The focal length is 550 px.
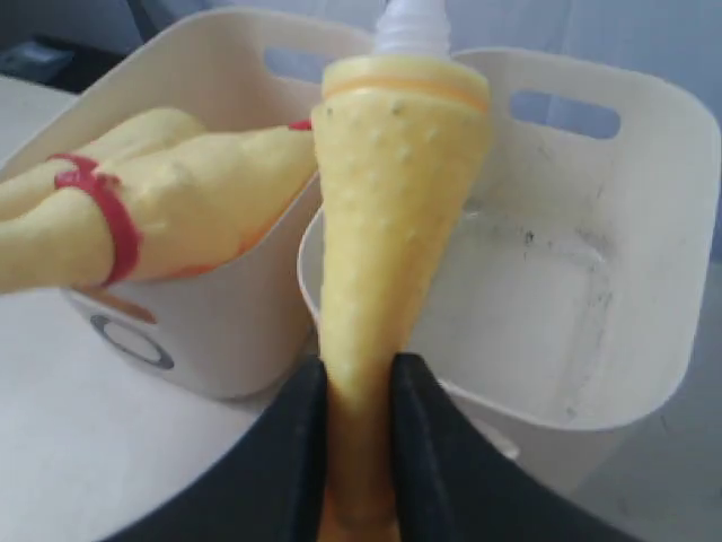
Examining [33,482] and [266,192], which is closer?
[266,192]

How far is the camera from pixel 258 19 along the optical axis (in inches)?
17.59

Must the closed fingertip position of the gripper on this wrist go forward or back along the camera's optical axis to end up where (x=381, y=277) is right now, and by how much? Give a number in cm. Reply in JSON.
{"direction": "back", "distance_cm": 1.8}

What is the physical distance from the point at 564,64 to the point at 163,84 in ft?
0.939

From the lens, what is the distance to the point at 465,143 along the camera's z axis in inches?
4.03

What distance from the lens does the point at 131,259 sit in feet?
0.794

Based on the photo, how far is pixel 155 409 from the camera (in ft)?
1.277

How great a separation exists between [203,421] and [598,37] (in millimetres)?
437

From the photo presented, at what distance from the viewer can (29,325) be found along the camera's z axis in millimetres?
443

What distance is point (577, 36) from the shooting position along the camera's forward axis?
483mm

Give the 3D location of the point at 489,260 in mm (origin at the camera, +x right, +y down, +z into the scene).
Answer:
(104, 10, 444)

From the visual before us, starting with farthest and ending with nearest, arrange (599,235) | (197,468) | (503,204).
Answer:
1. (503,204)
2. (599,235)
3. (197,468)

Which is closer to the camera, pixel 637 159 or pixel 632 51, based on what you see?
pixel 637 159

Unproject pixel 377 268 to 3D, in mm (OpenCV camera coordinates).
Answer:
(3, 4, 102)

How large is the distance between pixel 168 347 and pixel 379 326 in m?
0.265

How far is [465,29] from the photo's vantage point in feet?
1.731

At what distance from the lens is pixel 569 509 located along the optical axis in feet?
0.209

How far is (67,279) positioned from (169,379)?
0.184 metres

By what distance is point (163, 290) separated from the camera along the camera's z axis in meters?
0.275

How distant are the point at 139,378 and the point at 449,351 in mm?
224

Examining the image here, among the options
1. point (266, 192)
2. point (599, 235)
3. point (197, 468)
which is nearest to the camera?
point (266, 192)

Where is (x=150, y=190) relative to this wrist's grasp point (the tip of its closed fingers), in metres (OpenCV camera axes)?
(-0.090, -0.057, 0.122)

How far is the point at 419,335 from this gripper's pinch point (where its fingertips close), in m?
0.286

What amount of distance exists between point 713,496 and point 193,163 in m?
0.345

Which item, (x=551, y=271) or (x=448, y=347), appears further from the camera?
(x=551, y=271)

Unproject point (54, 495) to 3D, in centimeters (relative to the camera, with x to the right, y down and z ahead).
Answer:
(-19.2, 15.7, 35.4)

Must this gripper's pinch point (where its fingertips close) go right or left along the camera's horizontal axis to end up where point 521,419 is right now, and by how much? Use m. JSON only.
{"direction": "right", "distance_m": 0.062}
